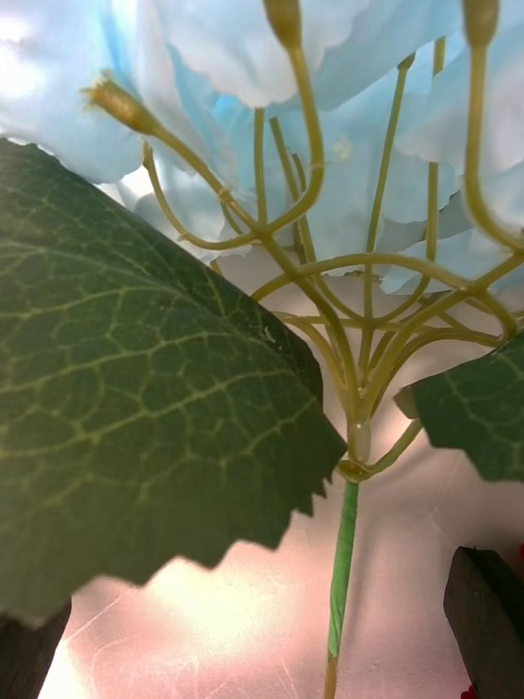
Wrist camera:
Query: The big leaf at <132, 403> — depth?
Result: That's 41 mm.
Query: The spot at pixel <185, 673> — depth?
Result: That's 106 mm.
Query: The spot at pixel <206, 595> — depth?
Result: That's 108 mm.
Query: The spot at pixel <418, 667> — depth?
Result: That's 105 mm.
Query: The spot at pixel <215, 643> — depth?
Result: That's 106 mm.
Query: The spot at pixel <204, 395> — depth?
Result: That's 46 mm.
